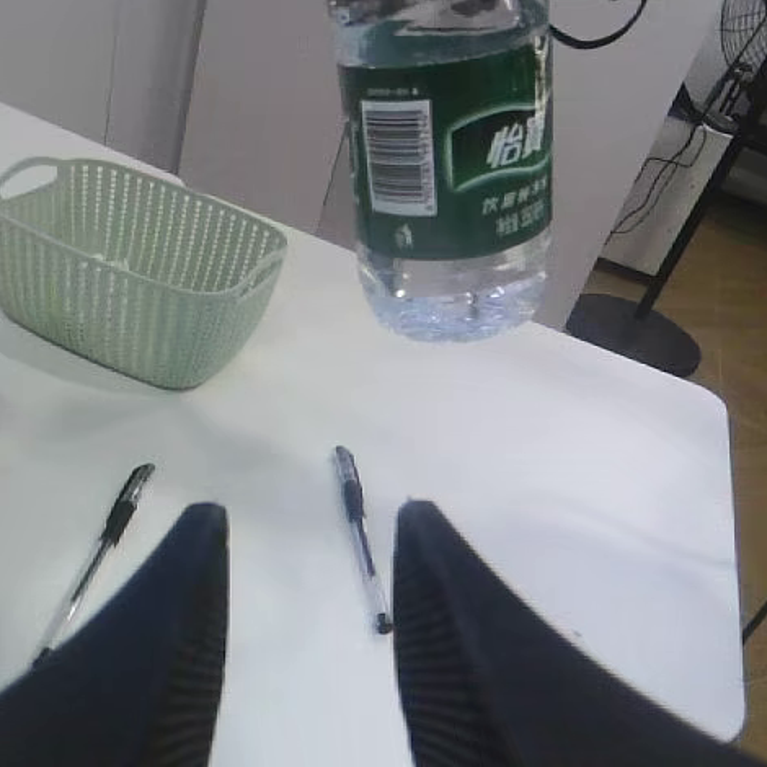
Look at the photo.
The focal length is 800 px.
The three-part move needed to put the fingertips on the bottle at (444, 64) is 4 centimeters right, 6 centimeters up and 18 centimeters forward.
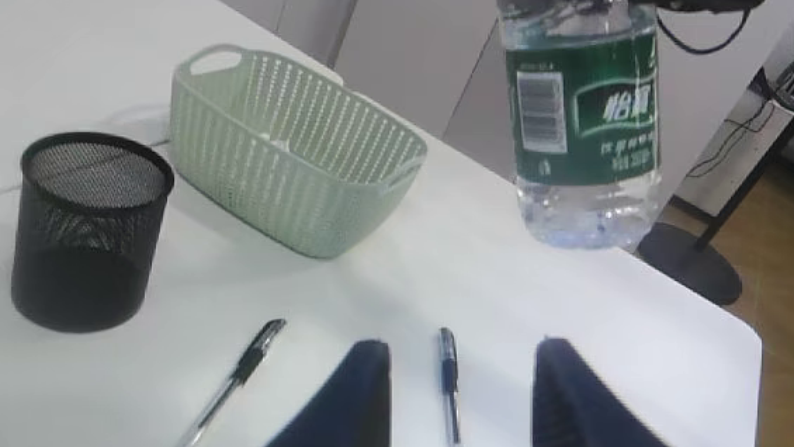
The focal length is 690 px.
The three-part move needed to put the fingertips on the bottle is 4 centimeters right, 4 centimeters up and 16 centimeters forward.
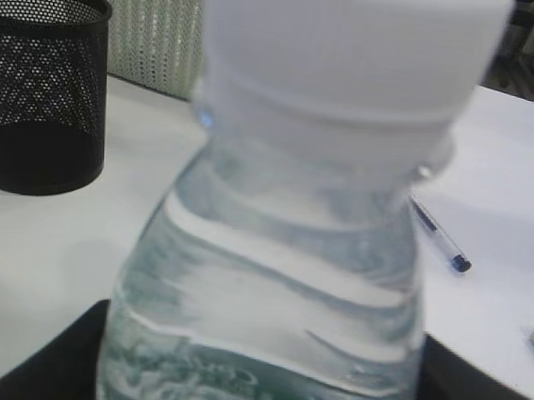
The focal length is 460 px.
The three-part move needed to put the fingertips on the basket at (155, 51) is 7 centimeters left, 6 centimeters up and 31 centimeters forward.
